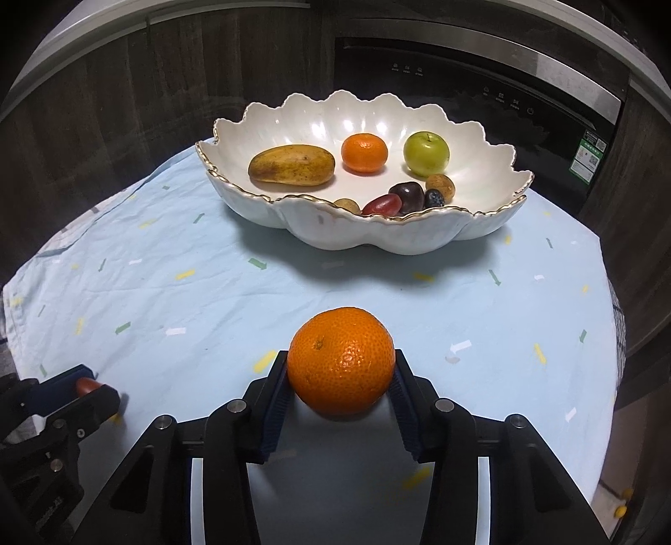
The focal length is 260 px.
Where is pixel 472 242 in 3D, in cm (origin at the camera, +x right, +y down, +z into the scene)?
(11.0, -3.8, 19.2)

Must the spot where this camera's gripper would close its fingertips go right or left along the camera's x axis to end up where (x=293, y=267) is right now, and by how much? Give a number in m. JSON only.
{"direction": "left", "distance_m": 0.031}

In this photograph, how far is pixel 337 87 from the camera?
0.481 metres

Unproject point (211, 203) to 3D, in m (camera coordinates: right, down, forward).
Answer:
(-0.122, -0.081, 0.216)

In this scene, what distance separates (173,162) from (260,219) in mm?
252

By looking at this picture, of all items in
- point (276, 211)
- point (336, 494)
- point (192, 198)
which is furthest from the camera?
point (192, 198)

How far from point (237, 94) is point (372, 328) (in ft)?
1.798

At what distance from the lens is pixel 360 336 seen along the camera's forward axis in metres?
0.096

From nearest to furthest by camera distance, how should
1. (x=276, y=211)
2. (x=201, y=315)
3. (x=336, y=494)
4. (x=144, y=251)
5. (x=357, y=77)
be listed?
(x=336, y=494) < (x=276, y=211) < (x=201, y=315) < (x=144, y=251) < (x=357, y=77)

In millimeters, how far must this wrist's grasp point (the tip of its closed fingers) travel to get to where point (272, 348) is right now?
38

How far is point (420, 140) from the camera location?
0.690ft

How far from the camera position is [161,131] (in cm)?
32.4

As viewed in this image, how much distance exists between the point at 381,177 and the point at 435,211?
153 millimetres

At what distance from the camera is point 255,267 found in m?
0.169

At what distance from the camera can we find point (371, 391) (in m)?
0.090

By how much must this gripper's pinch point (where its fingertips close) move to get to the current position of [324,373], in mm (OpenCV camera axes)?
(-7, -6, -39)

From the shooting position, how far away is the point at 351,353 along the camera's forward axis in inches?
3.61

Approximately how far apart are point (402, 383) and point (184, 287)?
0.151 meters

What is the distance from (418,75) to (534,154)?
0.255 meters

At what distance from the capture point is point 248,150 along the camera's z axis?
0.220 m

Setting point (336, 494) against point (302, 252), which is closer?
point (336, 494)

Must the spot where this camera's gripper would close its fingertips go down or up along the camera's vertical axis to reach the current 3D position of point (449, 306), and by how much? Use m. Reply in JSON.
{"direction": "up", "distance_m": 0.025}

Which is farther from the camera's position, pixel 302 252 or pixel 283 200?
pixel 302 252

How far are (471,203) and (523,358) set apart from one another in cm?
13.9

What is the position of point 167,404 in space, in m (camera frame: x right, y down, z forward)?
(-0.093, 0.063, 0.107)

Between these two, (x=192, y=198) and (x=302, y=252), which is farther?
(x=192, y=198)

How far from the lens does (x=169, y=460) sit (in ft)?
0.158
